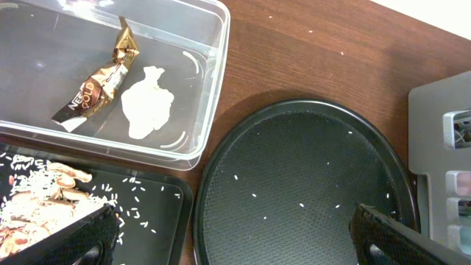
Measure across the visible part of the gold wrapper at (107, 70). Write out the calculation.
Physical span ~ 14.1 cm
Edge pixels: (67, 130), (132, 34)
Apparent span = sqrt((132 - 67)**2 + (130 - 34)**2) = 116 px
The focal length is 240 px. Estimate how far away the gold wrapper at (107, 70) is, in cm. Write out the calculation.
Distance from the camera = focal length * physical span / apparent span = 240 * 14.1 / 116 = 29.2 cm
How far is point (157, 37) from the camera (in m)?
0.35
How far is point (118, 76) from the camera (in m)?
0.30
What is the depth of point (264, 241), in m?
0.34
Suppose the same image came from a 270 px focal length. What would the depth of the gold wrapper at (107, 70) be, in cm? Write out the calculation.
Distance from the camera = focal length * physical span / apparent span = 270 * 14.1 / 116 = 32.8 cm
